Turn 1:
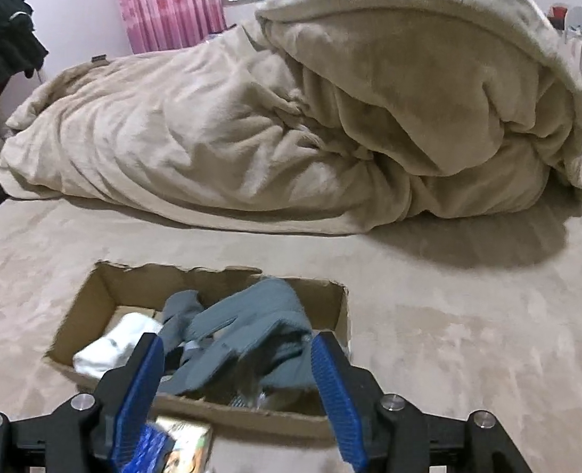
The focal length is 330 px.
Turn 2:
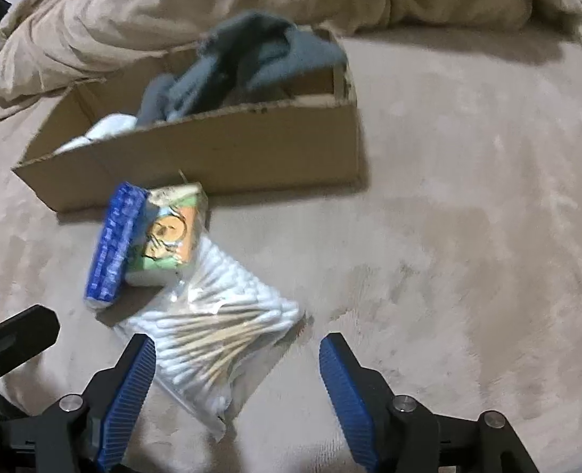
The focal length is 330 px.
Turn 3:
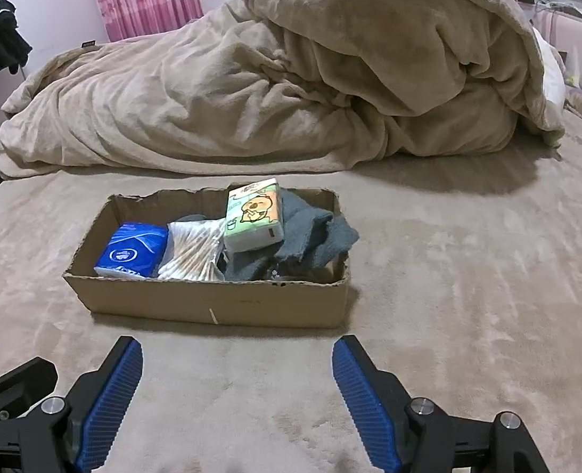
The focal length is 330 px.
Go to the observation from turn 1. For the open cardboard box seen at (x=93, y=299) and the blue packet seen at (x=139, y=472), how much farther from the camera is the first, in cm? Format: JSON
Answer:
{"estimate_cm": 12}
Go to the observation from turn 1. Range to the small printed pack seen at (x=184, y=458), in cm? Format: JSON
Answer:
{"estimate_cm": 20}
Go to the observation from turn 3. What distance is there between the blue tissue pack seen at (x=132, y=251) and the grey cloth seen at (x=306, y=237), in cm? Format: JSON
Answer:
{"estimate_cm": 16}
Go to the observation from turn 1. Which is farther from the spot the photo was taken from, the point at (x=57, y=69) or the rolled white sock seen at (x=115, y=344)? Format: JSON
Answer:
{"estimate": "point at (x=57, y=69)"}
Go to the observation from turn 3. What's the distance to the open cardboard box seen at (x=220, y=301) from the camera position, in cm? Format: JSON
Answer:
{"estimate_cm": 26}
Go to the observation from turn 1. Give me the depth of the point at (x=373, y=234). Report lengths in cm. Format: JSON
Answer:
{"estimate_cm": 43}
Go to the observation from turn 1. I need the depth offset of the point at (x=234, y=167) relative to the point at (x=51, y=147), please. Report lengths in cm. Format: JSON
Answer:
{"estimate_cm": -11}
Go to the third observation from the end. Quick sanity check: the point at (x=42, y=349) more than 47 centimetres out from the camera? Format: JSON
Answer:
{"estimate": false}
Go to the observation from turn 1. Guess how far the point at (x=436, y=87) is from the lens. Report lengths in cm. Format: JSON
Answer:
{"estimate_cm": 26}
